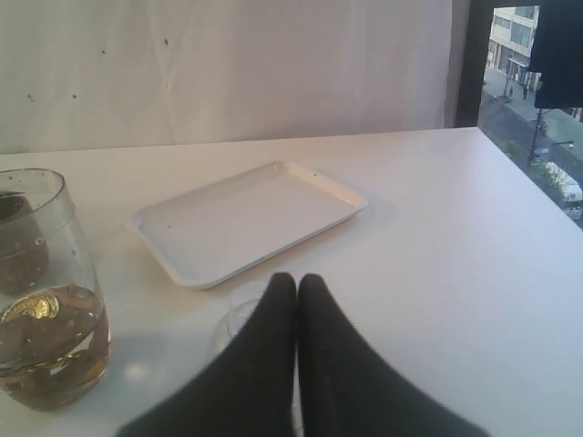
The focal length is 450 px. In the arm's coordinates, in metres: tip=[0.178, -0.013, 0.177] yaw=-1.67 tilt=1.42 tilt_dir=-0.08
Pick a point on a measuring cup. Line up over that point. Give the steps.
Measuring cup: pixel (41, 290)
Where the gripper would land: below the picture
Gap right in the picture: about -0.158 m
Gap up in the picture: about 0.122 m
Picture right, in the arm's axes = (cos(yaw), sin(yaw)) = (cos(-1.67), sin(-1.67)) = (-0.099, -0.995)
Picture up, in the arm's axes = (-sin(yaw), cos(yaw)) = (0.995, -0.099)
Move = gap right * picture right + gap up * picture up = -0.158 * (-0.099, -0.995) + 0.122 * (0.995, -0.099) = (0.137, 0.145) m
Goal = tip + move = (0.178, -0.013) + (0.137, 0.145) = (0.315, 0.132) m
Length of the move = sqrt(0.137^2 + 0.145^2) = 0.199 m
Already lined up (within 0.02 m)? 0.199 >= 0.02, so no
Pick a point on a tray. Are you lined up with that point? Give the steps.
Tray: pixel (245, 219)
Where the gripper would land: below the picture
Gap right in the picture: about -0.068 m
Gap up in the picture: about 0.354 m
Picture right, in the arm's axes = (cos(yaw), sin(yaw)) = (cos(-1.67), sin(-1.67)) = (-0.099, -0.995)
Picture up, in the arm's axes = (-sin(yaw), cos(yaw)) = (0.995, -0.099)
Move = gap right * picture right + gap up * picture up = -0.068 * (-0.099, -0.995) + 0.354 * (0.995, -0.099) = (0.359, 0.033) m
Goal = tip + move = (0.178, -0.013) + (0.359, 0.033) = (0.537, 0.020) m
Length of the move = sqrt(0.359^2 + 0.033^2) = 0.361 m
Lined up (within 0.02 m)? 0.361 >= 0.02, so no
